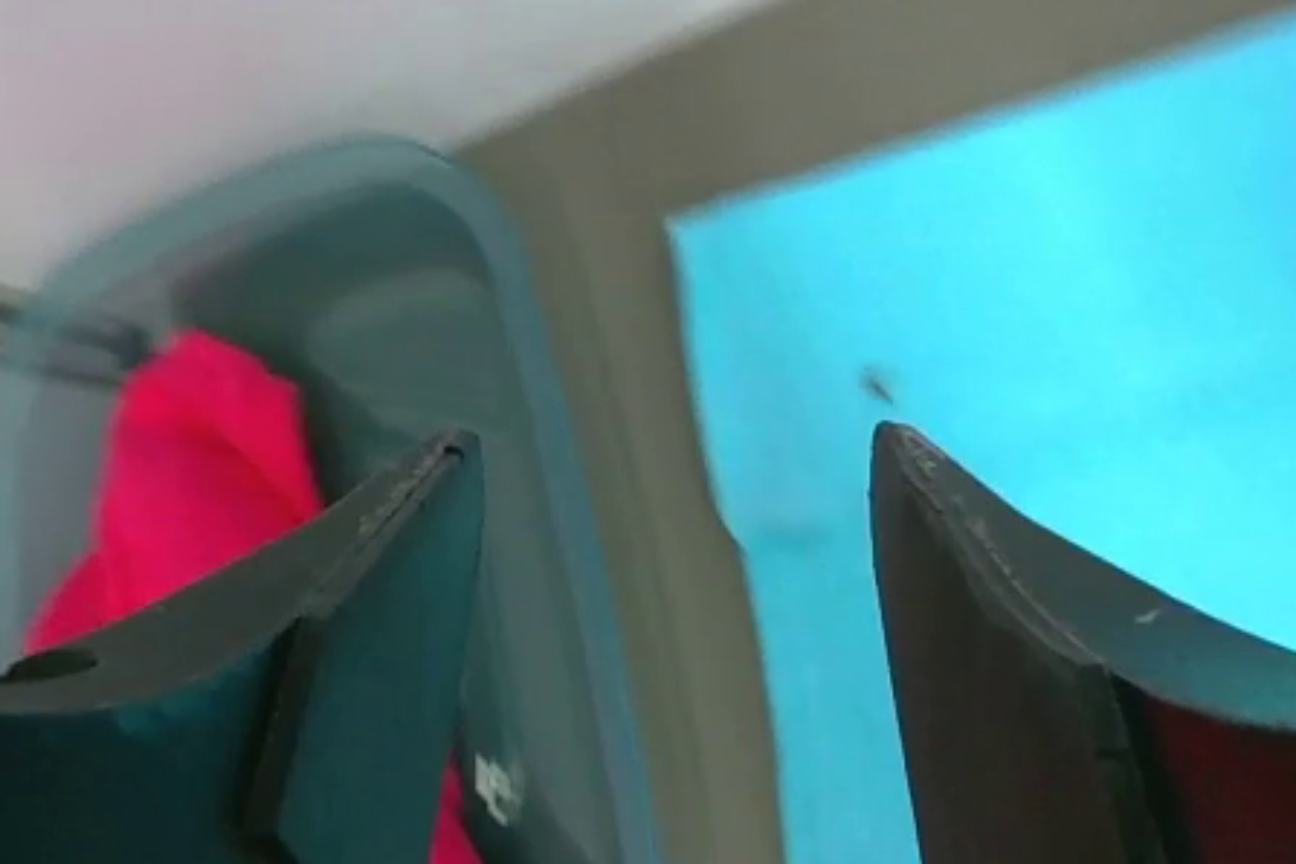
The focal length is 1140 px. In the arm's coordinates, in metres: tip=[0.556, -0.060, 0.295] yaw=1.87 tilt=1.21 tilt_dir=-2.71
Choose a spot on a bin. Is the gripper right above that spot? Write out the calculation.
Bin: pixel (363, 265)
Spot straight below the gripper: (951, 592)
Offset right in the picture ≈ -0.227 m
Offset up in the picture ≈ 0.137 m
Picture right, in the arm's axes = (cos(yaw), sin(yaw)) = (cos(1.87), sin(1.87)) = (-0.295, 0.956)
Picture up, in the arm's axes = (-sin(yaw), cos(yaw)) = (-0.956, -0.295)
Move = offset right * picture right + offset up * picture up = -0.227 * (-0.295, 0.956) + 0.137 * (-0.956, -0.295) = (-0.064, -0.257) m
Goal = tip + move = (0.556, -0.060) + (-0.064, -0.257) = (0.492, -0.317) m
Distance to move = sqrt((-0.064)^2 + (-0.257)^2) = 0.265 m
Lined up (within 0.02 m)? 0.265 >= 0.02, so no
